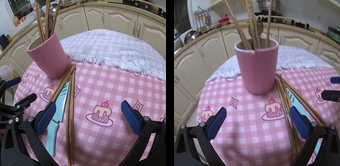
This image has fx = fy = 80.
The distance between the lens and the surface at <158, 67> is fifteen centimetres.
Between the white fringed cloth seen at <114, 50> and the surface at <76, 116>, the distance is twenty-one centimetres.
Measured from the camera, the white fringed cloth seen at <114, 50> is twenty-two centimetres away.
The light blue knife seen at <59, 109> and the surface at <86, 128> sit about seven centimetres from each other.
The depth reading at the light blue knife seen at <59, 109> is seventeen centimetres.
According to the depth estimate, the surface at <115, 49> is twenty-two centimetres from the camera.
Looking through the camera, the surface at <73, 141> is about fourteen centimetres away.
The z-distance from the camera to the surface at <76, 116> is sixteen centimetres.
